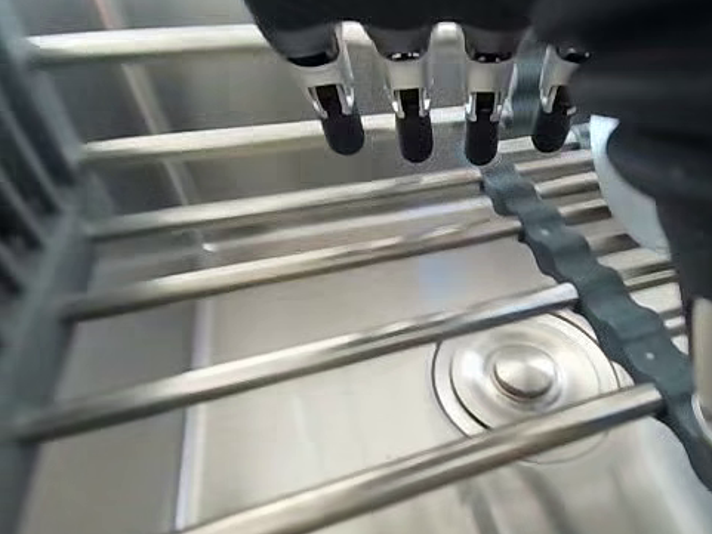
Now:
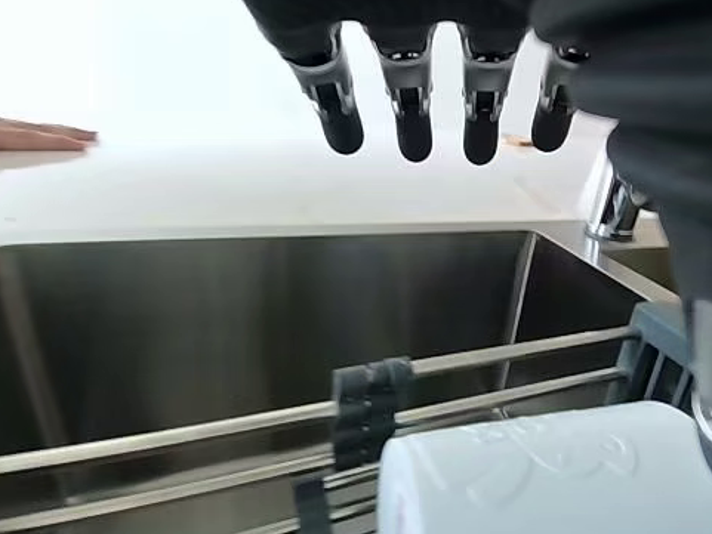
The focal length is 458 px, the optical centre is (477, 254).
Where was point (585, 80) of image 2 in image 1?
on the gripper
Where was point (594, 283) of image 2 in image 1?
out of view
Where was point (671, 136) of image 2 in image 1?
on the gripper
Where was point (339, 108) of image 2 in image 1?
on the gripper
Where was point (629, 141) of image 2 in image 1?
on the gripper
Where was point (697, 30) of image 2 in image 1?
on the gripper
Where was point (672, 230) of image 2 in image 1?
on the gripper
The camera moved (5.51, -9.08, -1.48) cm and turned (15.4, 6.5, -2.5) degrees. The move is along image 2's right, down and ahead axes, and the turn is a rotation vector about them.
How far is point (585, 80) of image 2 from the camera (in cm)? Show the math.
Same point in image 1: it moves with the camera, so can't triangulate
Estimated depth: about 6.2 cm
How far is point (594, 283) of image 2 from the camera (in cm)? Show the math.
Same point in image 1: out of view, so can't triangulate
Estimated depth: about 35.2 cm
